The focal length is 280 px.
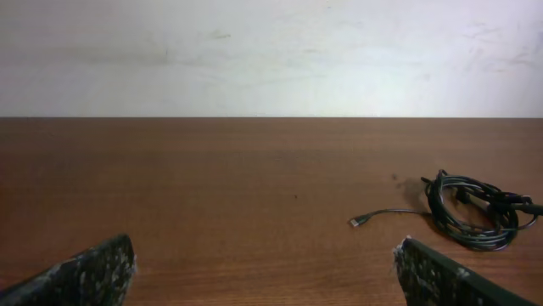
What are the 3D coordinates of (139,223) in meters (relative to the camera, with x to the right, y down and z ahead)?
(-0.161, 0.084, 0.333)

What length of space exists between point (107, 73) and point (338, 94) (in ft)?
1.594

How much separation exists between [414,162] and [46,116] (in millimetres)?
746

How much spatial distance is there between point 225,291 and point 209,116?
426 mm

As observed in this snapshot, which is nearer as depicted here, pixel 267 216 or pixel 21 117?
pixel 267 216

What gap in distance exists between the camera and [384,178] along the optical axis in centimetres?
43.4

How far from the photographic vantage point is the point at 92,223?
0.330 m

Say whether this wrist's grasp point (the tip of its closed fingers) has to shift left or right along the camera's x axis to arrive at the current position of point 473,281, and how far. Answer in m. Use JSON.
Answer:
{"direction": "right", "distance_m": 0.050}

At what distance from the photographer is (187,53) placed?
1.799 ft

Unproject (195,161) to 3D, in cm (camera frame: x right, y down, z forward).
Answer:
(-12.8, 1.3, 45.9)

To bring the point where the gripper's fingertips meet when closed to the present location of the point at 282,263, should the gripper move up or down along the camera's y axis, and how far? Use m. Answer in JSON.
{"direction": "down", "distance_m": 0.083}

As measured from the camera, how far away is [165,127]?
1.833ft

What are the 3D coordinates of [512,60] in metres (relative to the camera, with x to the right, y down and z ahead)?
(0.537, -0.207, 0.609)

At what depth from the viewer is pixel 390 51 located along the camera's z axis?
0.579 m

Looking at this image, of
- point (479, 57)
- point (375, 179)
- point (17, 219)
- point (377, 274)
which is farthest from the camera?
point (479, 57)

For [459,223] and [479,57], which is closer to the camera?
[459,223]

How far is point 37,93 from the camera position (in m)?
0.559

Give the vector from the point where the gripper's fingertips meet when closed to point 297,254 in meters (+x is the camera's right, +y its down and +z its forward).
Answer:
(0.028, 0.077, 0.207)

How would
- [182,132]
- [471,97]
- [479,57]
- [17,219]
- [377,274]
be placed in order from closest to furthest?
1. [377,274]
2. [17,219]
3. [182,132]
4. [479,57]
5. [471,97]

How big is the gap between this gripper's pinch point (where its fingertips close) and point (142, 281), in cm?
23.1

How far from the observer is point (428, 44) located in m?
0.579

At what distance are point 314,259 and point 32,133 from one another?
57.0cm

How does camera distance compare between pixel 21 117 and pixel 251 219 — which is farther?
pixel 21 117

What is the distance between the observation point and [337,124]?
607mm

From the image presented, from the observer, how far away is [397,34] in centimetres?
56.4

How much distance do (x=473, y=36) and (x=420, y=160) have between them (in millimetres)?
319

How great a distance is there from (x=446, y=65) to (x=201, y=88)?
1.771 ft
